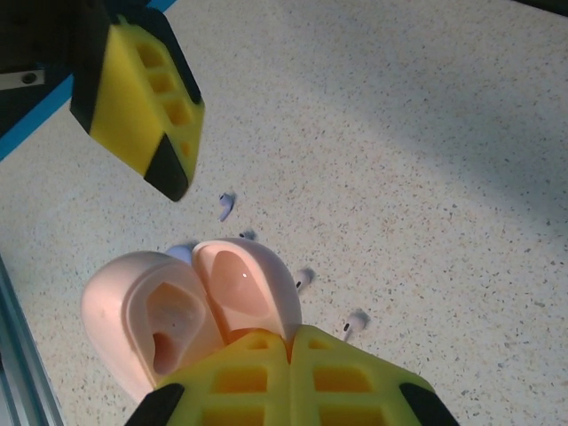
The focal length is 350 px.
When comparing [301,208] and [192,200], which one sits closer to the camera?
[301,208]

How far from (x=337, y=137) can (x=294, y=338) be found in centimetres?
35.5

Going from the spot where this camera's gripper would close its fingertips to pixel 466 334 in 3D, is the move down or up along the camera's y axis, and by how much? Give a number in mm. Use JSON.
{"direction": "down", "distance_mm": 66}

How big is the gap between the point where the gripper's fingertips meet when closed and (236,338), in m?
0.015

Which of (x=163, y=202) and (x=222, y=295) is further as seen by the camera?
(x=163, y=202)

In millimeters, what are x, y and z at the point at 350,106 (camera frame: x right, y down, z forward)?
(79, -133, 421)

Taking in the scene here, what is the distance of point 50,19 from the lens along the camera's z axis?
131mm

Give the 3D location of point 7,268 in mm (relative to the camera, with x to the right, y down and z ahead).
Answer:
(-398, 74, 492)

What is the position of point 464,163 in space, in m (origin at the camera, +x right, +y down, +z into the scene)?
(0.183, -0.054, 0.352)

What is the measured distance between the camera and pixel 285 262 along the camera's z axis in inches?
14.54

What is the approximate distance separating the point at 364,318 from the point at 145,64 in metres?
0.277

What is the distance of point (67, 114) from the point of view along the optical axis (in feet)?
1.947

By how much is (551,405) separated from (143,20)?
36.0 cm

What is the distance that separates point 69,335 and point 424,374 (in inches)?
15.66

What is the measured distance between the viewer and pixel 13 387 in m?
0.407

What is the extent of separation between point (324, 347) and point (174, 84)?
11.2 cm

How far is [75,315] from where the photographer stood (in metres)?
0.423

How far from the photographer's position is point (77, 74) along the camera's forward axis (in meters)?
0.143

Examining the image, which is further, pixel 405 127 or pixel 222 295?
pixel 405 127

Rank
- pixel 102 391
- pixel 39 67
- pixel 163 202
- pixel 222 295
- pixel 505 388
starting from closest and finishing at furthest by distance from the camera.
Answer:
pixel 222 295
pixel 39 67
pixel 505 388
pixel 102 391
pixel 163 202

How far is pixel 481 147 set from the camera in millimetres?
353

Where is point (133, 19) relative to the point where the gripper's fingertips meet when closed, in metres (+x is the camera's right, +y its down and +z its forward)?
(-0.059, -0.109, 0.038)

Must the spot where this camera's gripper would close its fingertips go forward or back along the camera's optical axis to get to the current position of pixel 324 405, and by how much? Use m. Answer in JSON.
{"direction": "back", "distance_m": 0.035}

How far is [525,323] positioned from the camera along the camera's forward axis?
0.285 meters

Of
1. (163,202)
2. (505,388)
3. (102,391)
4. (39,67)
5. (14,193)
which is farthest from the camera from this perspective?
(14,193)

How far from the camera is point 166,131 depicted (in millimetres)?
126

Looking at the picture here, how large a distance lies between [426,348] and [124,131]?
0.287 metres
